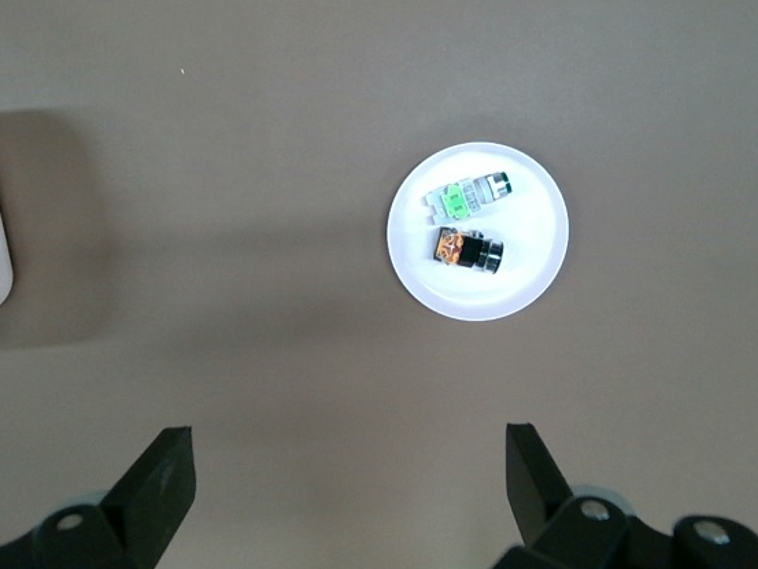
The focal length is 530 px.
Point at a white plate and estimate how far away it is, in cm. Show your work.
Location: (528, 220)
Edge pixels: (387, 231), (568, 231)
Size in pixels = 568 − 387 = 181 px
True size ≈ 18.5 cm
Depth = focal length × true size ÷ size in pixels = 530 × 18.5 ÷ 181 = 54.2 cm
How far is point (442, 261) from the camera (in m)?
0.56
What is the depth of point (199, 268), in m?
0.57
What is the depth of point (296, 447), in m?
0.60
